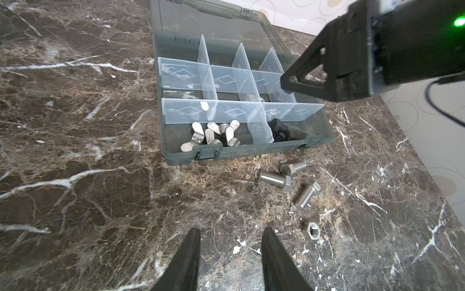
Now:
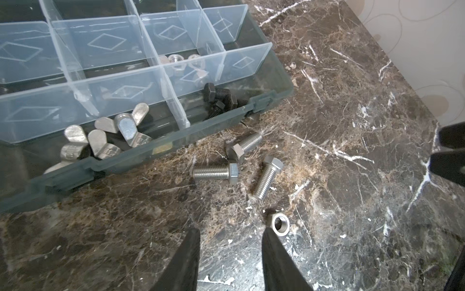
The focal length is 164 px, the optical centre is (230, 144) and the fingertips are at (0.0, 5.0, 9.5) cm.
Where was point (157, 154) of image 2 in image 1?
[238, 155]
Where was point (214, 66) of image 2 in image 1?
[284, 109]
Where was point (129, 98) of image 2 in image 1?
[232, 115]
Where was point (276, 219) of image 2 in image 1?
[311, 226]
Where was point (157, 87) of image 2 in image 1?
[248, 113]
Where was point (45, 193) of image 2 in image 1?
[194, 157]
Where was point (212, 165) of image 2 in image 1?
[273, 174]
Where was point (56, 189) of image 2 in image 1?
[198, 156]
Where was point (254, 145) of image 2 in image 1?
[300, 170]
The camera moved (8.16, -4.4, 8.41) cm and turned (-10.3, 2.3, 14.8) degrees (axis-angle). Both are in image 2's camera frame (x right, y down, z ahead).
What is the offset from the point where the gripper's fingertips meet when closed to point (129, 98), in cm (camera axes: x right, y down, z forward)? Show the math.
Match in image 1: (232, 115)
Lens distortion: small
With the camera's turn undone = (232, 115) rotated by (10.3, -2.3, -14.8) degrees = (214, 85)
Disparity in x = 214 - 129 = 85 px
Pixels from centre = 214 - 230 = -16 px
Depth = (focal length × move right - pixels from centre × move ahead) / disparity = (164 × 8.16 - (-16) × 8.41) / 85 = (1338.24 - (-134.56)) / 85 = 1472.8 / 85 = 17.3 cm
Right of the camera ≈ -10.6 cm
Down from the camera ≈ -4.6 cm
From the fingertips = (right, down, depth) - fingertips = (-10.6, -4.6, 17.3) - (0.0, 5.0, 9.5) = (-10.6, -9.6, 7.8) cm
Would the fingertips close on that exact spot? no
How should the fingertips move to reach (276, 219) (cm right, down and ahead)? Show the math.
Match in image 1: (311, 226)
Lens distortion: small
With the camera's turn undone = (311, 226) rotated by (10.3, -2.3, -14.8) degrees = (312, 171)
Disparity in y = 171 - 219 = -48 px
Pixels from centre = 171 - 144 = 27 px
Depth = (focal length × move down - pixels from centre × move ahead) / disparity = (164 × (-4.4) - 27 × 8.41) / (-48) = (-721.6 - 227.07) / (-48) = -948.67 / (-48) = 19.8 cm
Right of the camera ≈ 5.6 cm
Down from the camera ≈ 8.6 cm
From the fingertips = (right, down, depth) - fingertips = (5.6, 8.6, 19.8) - (0.0, 5.0, 9.5) = (5.6, 3.6, 10.3) cm
Would the fingertips close on that exact spot? no
